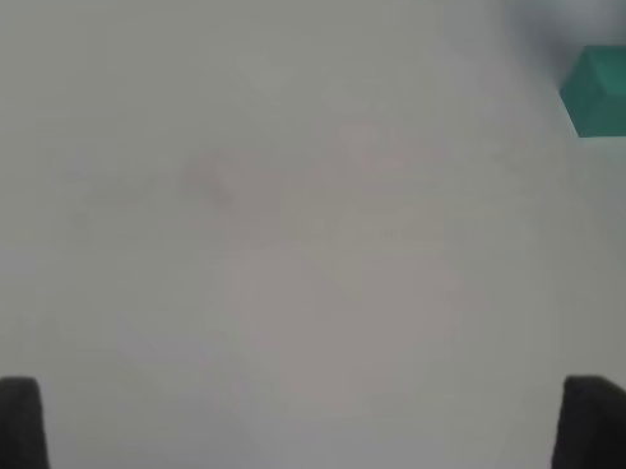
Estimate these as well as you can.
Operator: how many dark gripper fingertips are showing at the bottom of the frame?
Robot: Two dark fingertips are showing.
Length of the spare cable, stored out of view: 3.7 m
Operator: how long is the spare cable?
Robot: 3.7 m
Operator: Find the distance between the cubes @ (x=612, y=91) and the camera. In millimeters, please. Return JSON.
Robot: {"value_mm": 457}
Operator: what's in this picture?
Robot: A plain greyish surface with a teal-green block at the upper right edge and dark gripper tips in the two bottom corners.
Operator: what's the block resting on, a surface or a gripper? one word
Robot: Surface
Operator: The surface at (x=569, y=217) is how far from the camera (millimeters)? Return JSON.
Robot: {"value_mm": 447}
